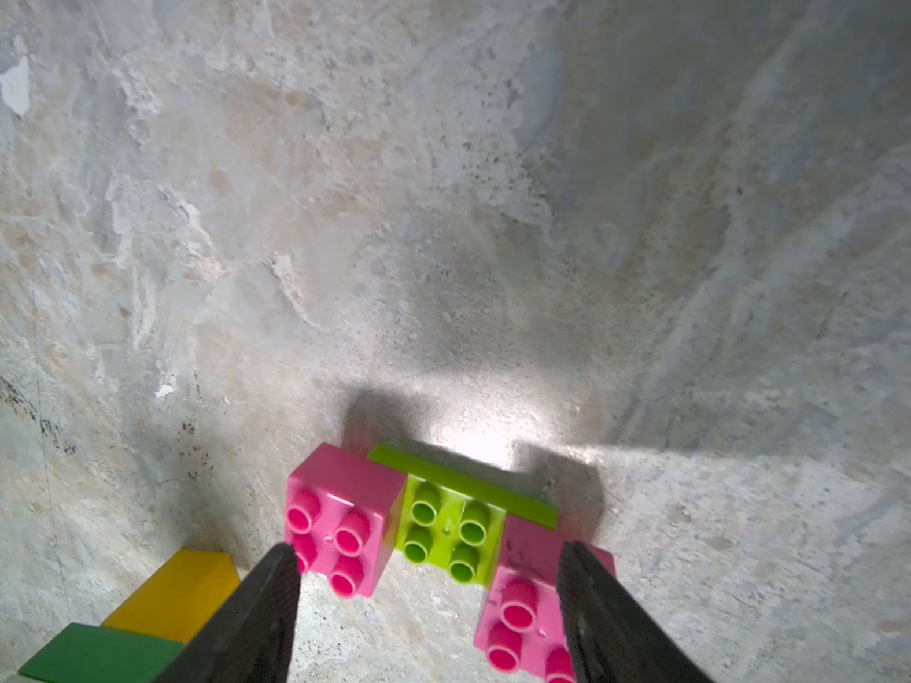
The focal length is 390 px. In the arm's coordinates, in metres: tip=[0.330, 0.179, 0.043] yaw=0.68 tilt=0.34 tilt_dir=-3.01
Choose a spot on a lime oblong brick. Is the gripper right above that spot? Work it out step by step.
Lime oblong brick: at (449, 530)
Going straight down, the gripper lands at: (452, 485)
Offset right in the picture: about 0.000 m
Offset up in the picture: about -0.014 m
Picture right, in the arm's axes = (cos(yaw), sin(yaw)) = (cos(0.68), sin(0.68)) = (0.778, 0.629)
Picture up, in the arm's axes = (-sin(yaw), cos(yaw)) = (-0.629, 0.778)
Move = offset right * picture right + offset up * picture up = 0.000 * (0.778, 0.629) + (-0.014) * (-0.629, 0.778) = (0.009, -0.011) m
Goal = tip + move = (0.330, 0.179) + (0.009, -0.011) = (0.339, 0.168) m
Length of the move = sqrt(0.009^2 + (-0.011)^2) = 0.014 m
Lined up (within 0.02 m)? 0.014 < 0.02, so yes
